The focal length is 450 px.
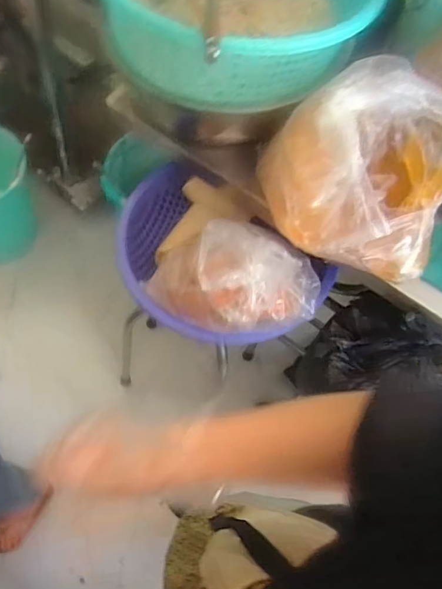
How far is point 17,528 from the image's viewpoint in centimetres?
104.5

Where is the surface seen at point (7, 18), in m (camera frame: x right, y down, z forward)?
(-0.555, -0.682, 1.237)

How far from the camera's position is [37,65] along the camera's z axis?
1.332m

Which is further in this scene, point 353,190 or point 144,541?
point 144,541

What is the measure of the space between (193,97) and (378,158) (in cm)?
30.6

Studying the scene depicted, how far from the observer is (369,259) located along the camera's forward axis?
748 mm

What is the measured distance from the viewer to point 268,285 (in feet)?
2.407

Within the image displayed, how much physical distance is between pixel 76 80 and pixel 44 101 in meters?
0.120

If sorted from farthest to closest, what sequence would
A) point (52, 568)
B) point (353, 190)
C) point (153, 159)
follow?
point (153, 159)
point (52, 568)
point (353, 190)

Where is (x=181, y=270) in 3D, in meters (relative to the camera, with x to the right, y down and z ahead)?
(-0.073, -0.033, 0.788)

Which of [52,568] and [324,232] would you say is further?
[52,568]

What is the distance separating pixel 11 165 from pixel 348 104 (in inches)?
38.97

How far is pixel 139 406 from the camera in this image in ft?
4.712

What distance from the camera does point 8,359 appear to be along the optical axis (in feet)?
4.485

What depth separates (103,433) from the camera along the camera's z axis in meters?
1.416

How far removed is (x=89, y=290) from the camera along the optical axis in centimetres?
146.9

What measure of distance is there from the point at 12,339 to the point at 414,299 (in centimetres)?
115.2

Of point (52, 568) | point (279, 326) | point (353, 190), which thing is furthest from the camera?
point (52, 568)

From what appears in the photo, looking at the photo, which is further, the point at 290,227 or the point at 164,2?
the point at 164,2

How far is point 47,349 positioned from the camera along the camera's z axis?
55.60 inches

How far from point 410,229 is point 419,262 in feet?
0.196

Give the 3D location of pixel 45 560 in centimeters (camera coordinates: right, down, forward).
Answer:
(-47.0, 71.6, 104.2)

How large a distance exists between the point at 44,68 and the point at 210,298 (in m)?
0.930
